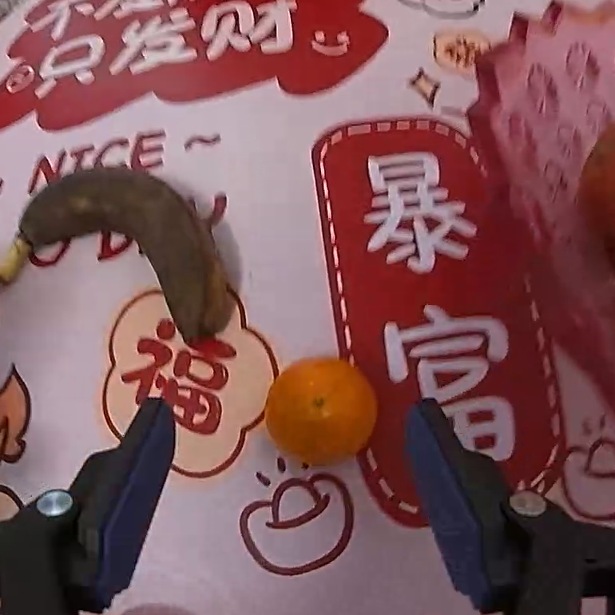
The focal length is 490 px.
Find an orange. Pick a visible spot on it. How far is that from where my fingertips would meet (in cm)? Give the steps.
Where the fingertips would meet: pixel (293, 414), depth ≈ 12.9 cm
Orange: pixel (320, 409), depth ≈ 16.2 cm
Ahead = object depth - fingertip depth = 16.2 - 12.9 = 3.3 cm
Right of the fingertips ≈ 1.0 cm
Down from the fingertips ≈ 0.7 cm
Total distance = √(ahead² + right² + down²) = √(3.3² + 1.0² + 0.7²) = 3.5 cm
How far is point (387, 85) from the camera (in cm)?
27.9
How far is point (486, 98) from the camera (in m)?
0.174
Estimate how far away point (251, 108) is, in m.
0.281
